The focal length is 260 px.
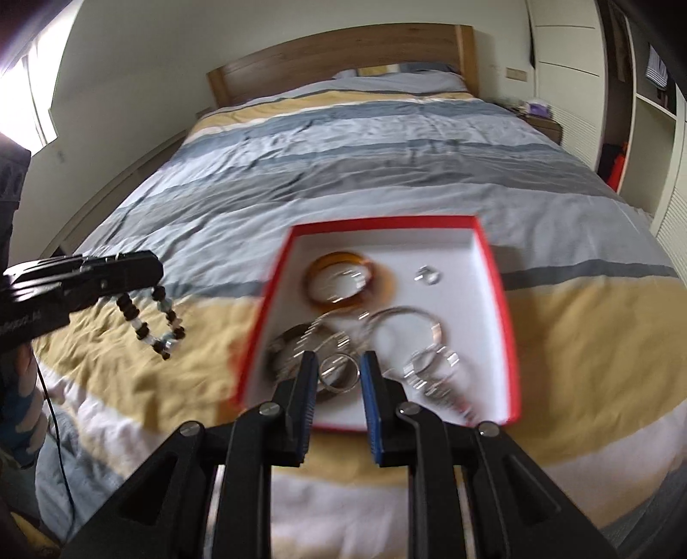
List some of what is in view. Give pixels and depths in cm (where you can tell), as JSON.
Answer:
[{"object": "silver ring", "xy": [339, 372]}, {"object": "box", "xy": [387, 222], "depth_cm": 27.3}, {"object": "amber bangle", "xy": [344, 280]}]

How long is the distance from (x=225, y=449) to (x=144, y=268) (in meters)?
0.112

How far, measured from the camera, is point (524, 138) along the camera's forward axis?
19.78 inches

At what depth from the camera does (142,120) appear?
1.233 meters

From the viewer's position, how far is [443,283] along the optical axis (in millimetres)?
247

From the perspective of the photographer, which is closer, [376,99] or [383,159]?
[383,159]

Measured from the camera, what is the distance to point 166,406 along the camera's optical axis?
0.671 feet

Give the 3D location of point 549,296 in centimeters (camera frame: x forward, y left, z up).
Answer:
(20.1, -20.7, -0.7)

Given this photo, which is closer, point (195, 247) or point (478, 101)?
point (195, 247)

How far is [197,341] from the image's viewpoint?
257mm

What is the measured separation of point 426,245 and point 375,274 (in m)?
0.072

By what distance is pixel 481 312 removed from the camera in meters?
0.219

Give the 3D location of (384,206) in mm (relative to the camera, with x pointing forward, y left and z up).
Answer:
(346, -61, 114)

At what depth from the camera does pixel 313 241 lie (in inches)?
12.03

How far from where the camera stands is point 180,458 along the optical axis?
0.052 metres

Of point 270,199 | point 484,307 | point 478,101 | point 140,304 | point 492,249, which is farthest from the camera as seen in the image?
point 478,101

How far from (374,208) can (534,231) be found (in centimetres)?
22.0

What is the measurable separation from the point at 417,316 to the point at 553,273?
165mm
